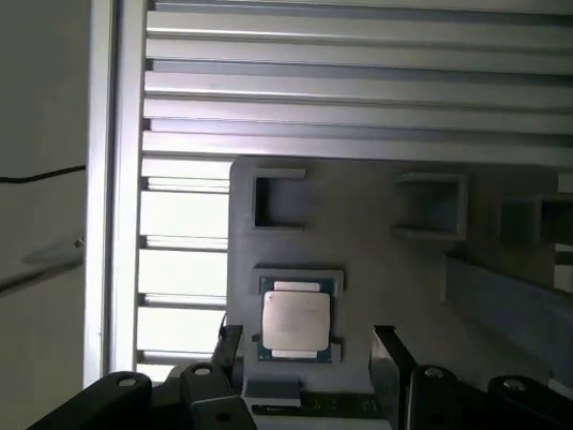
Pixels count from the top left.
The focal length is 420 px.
Input: what's the real distance the point at [276, 268] to the point at [237, 53]
Round it.
Output: around 15cm
Input: Point to the grey tray. (Use "can't see it" if it's out of view.)
Output: [360, 218]
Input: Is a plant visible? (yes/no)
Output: no
